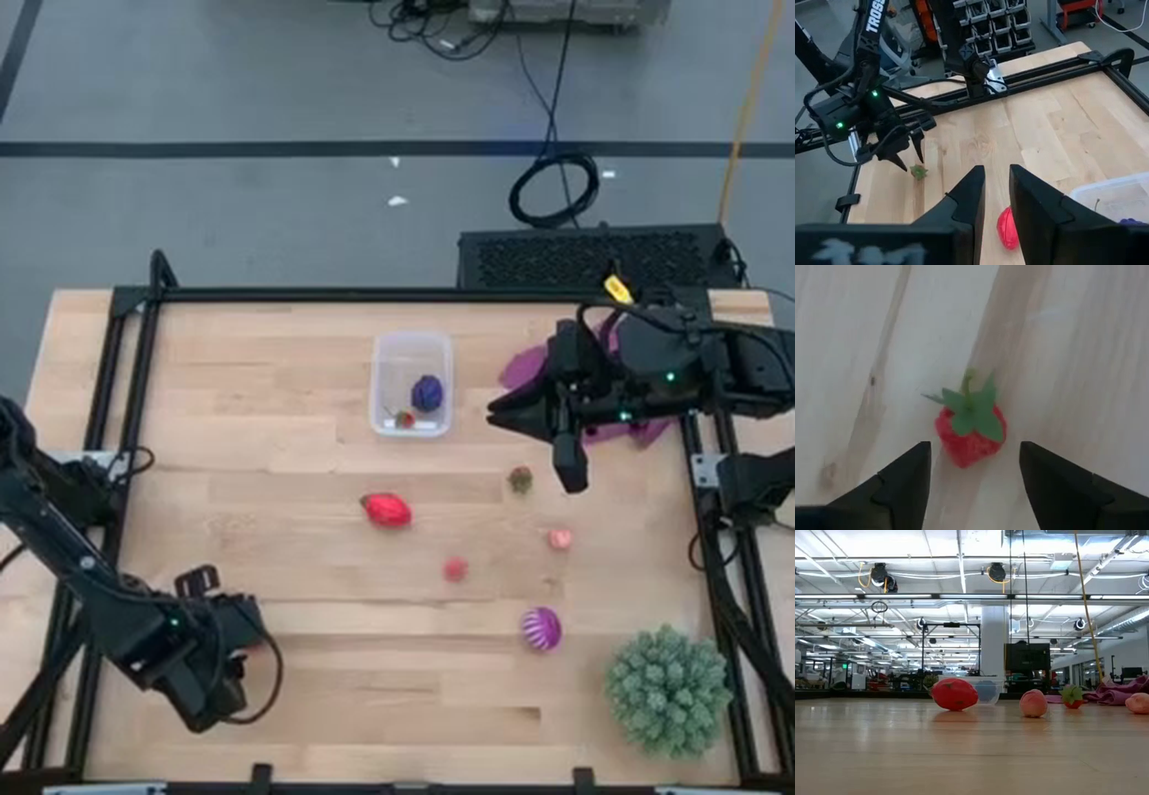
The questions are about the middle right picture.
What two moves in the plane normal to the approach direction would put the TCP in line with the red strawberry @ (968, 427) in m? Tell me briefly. Shift 0.003 m to the left and 0.004 m up.
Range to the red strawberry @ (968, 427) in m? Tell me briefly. I'd estimate 0.127 m.
